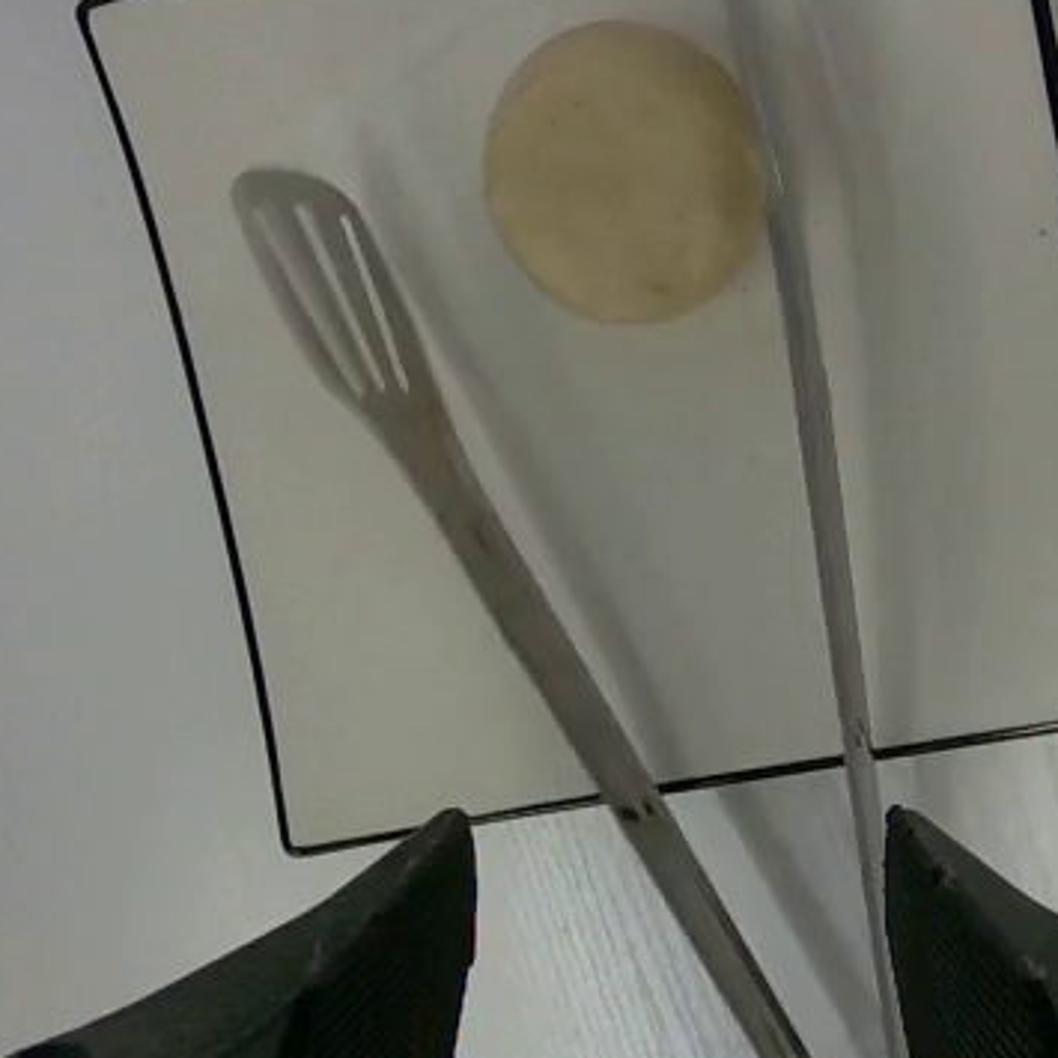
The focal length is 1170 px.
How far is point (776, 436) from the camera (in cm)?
27.1
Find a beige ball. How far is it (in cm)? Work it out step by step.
Position in the image: (624, 183)
Endpoints: (625, 22), (625, 320)
Size in the image = 320 − 22 = 298 px
True size ≈ 5.8 cm
Depth = focal length × true size / size in the image = 1170 × 5.8 / 298 = 22.8 cm
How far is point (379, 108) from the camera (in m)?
0.28
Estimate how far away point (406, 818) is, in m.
0.31
